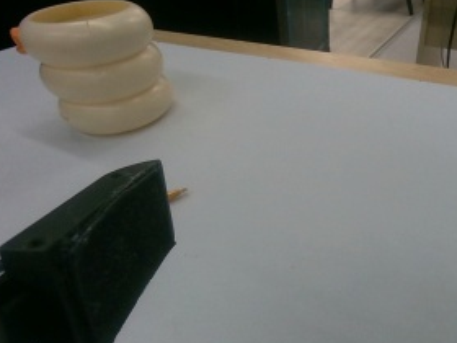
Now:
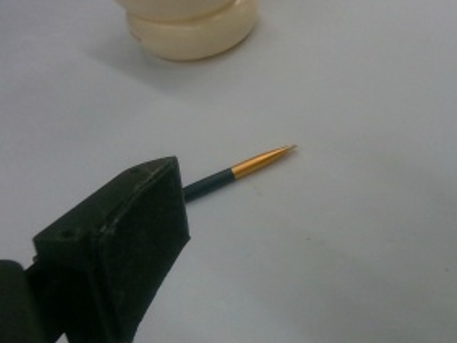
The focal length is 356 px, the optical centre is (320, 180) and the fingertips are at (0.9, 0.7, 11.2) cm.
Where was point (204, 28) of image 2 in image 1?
[124, 108]
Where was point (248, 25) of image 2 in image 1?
[164, 107]
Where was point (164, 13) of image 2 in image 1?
[88, 97]
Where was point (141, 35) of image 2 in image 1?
[69, 115]
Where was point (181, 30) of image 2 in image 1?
[104, 110]
